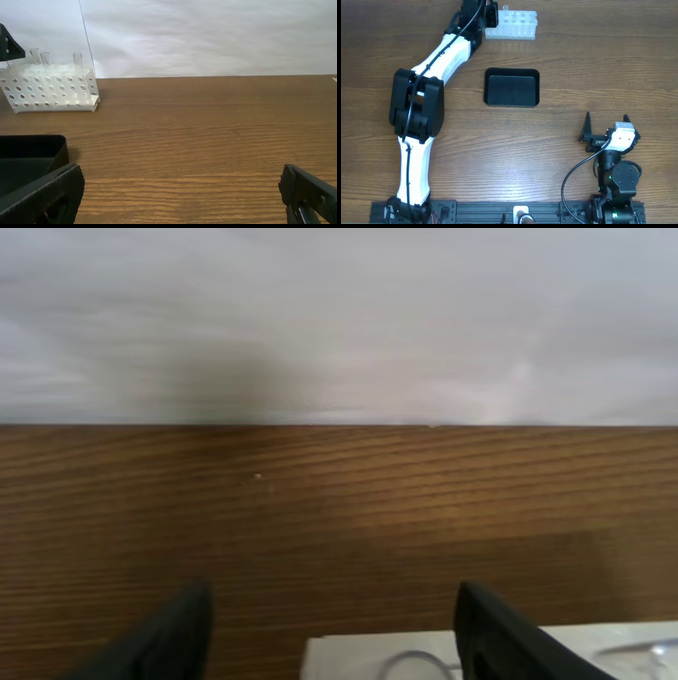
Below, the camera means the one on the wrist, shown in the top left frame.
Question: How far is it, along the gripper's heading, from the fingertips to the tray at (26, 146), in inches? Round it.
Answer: 7

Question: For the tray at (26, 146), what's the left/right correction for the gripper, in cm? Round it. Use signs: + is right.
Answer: -25

